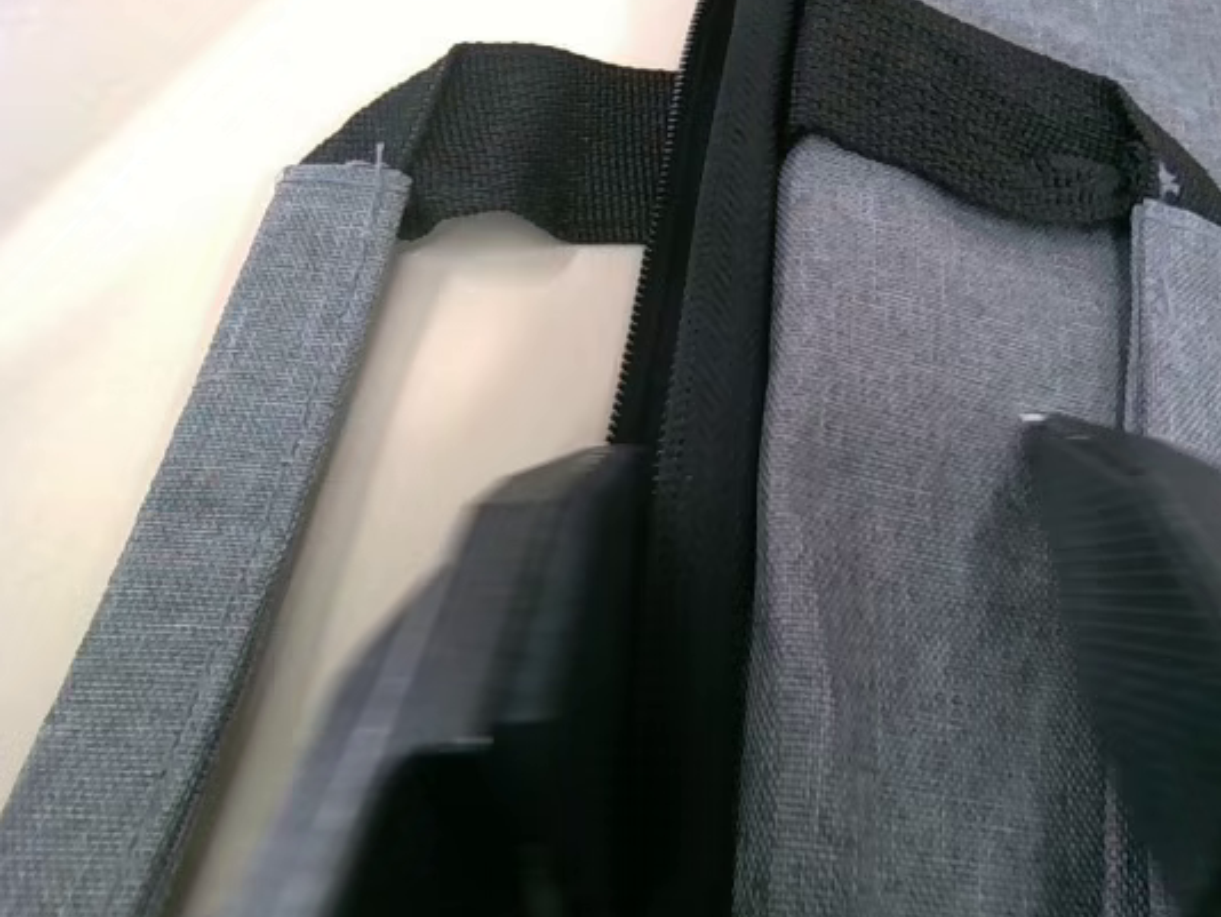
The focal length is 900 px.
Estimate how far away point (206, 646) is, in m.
0.08
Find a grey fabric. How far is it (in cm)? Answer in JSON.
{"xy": [94, 826], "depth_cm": 7.2}
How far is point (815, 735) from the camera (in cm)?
8.0
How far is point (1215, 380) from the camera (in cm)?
10.7
